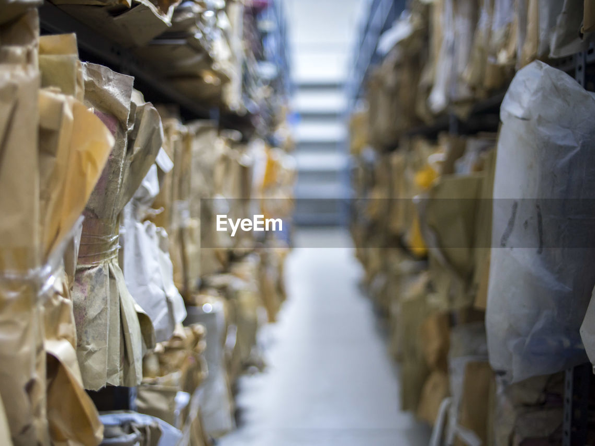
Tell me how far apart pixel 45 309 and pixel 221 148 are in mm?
1100

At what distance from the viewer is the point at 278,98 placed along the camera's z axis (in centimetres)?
455

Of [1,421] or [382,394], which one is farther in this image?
[382,394]

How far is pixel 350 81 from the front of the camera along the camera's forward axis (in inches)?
261

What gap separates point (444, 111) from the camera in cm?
190

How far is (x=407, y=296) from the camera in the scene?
204 centimetres

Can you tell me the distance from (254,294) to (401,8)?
225 centimetres

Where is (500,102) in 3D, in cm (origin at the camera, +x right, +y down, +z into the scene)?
(59, -35, 133)

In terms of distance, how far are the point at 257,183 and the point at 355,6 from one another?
19.1ft

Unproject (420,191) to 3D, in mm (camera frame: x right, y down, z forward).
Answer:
(531, -136, 1980)

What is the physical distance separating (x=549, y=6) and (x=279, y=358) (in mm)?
2153

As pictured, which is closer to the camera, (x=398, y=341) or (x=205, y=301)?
(x=205, y=301)

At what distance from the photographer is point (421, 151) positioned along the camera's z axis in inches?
81.3

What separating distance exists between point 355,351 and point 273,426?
94 centimetres

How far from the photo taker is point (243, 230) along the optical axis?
1980mm

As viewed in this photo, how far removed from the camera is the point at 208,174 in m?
1.43

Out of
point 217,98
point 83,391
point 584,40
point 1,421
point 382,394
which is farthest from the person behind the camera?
point 382,394

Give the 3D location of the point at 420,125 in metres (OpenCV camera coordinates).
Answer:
(0.64, -0.51, 2.39)

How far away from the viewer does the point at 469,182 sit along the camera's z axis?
1.23m

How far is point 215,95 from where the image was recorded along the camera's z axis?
5.28ft

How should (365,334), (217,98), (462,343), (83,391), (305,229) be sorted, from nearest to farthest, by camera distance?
(83,391), (462,343), (217,98), (365,334), (305,229)

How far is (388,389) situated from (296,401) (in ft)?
1.50

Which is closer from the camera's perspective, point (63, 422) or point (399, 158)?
point (63, 422)
